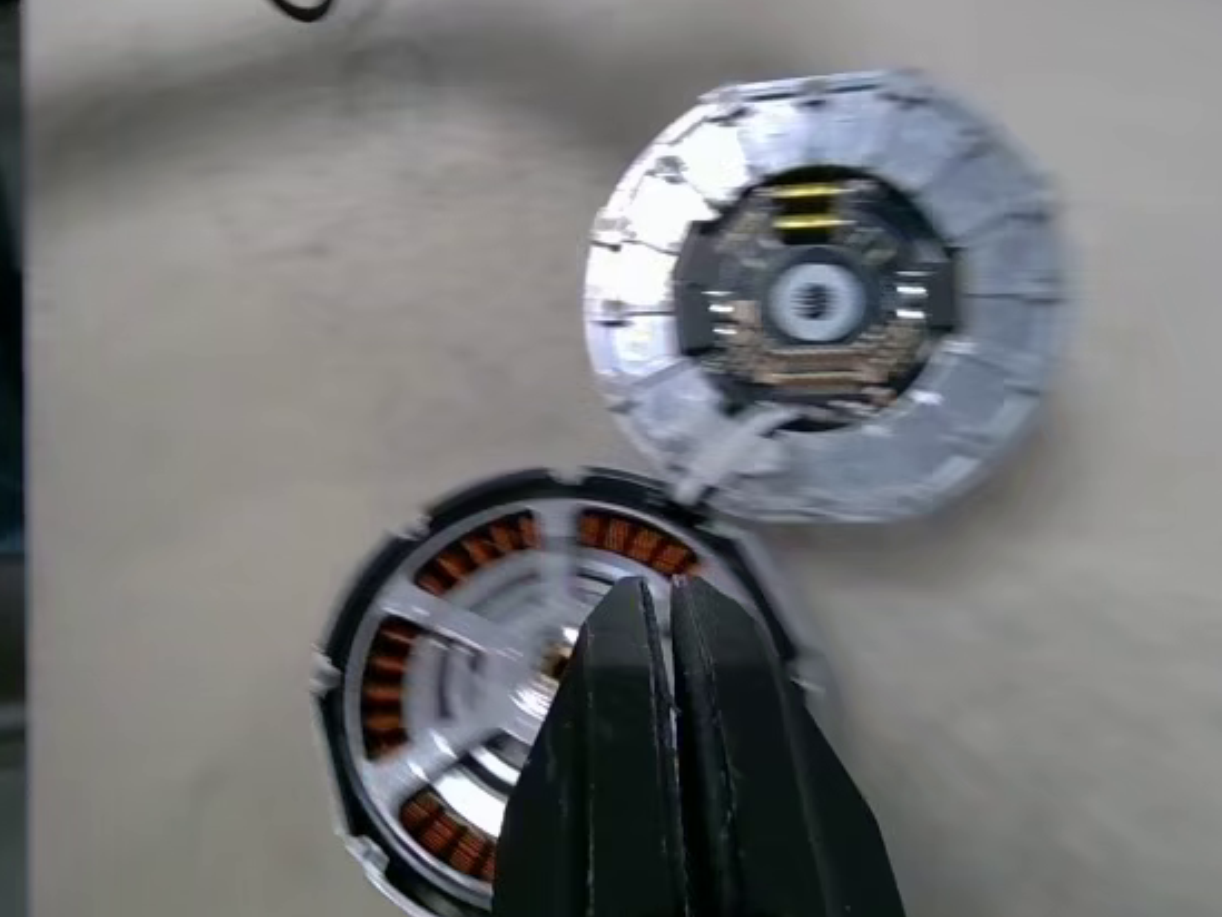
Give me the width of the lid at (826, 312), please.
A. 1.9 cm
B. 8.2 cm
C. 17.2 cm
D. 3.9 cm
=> B
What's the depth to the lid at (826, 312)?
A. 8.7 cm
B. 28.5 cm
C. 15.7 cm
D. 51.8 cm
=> C
